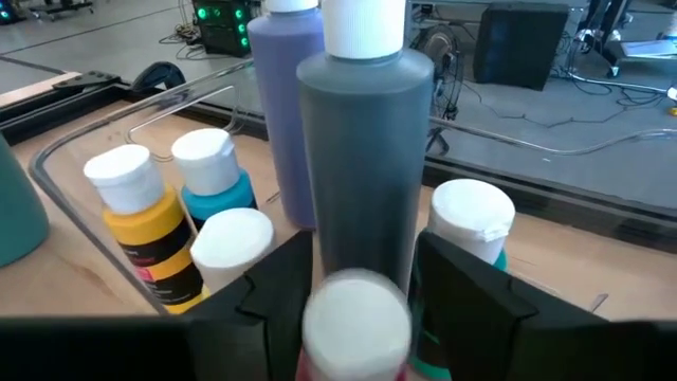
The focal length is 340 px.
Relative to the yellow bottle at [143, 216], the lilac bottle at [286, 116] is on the right in the image.
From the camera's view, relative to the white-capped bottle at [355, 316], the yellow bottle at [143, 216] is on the left.
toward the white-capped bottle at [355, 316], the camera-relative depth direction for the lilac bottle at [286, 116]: closer
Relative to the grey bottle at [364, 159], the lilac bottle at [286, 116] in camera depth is farther.
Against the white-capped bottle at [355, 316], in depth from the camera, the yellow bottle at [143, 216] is farther.
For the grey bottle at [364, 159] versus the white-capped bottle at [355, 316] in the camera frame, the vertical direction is up.
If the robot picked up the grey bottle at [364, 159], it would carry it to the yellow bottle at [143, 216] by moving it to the left in the frame.
